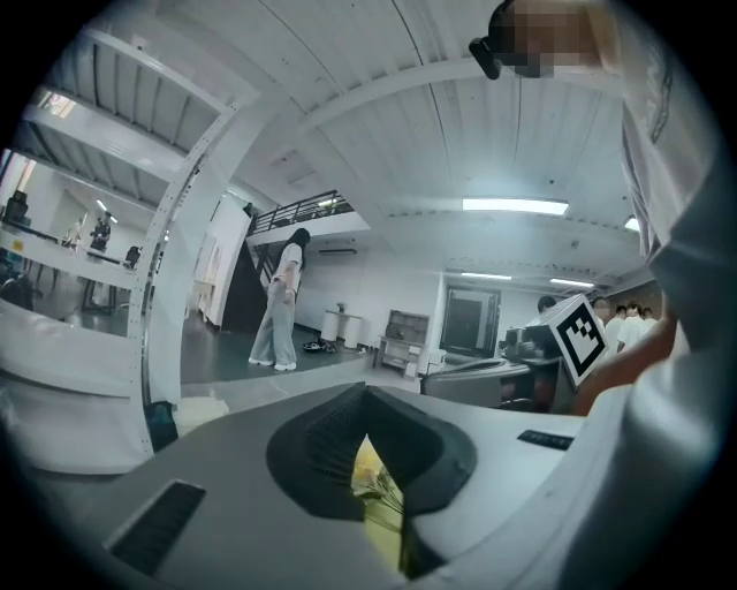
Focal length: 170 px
* **measured distance the point at (237,323) to the point at (462,305) (feet):** 21.7
* **the point at (265,194) depth value (feet):** 19.6
* **the point at (379,347) distance from viewpoint (feet):** 12.1
* **z offset the point at (237,323) from the point at (211,334) (feet):** 2.9
* **the point at (462,305) distance to camera (feet):** 18.9
* **sensor-to-point at (460,341) distance (feet):** 18.3
* **real distance the point at (211,334) to the point at (265,194) (feet):** 20.9
